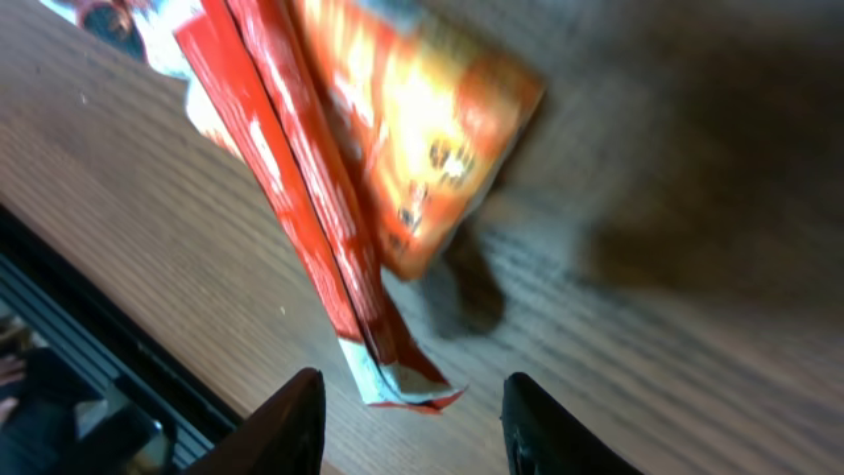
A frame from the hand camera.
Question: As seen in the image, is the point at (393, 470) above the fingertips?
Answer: no

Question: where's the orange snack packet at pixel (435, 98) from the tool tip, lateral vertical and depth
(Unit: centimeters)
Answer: 0.3 right, 6.1 up, 1.1 forward

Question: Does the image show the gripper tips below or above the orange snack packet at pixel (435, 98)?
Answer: below

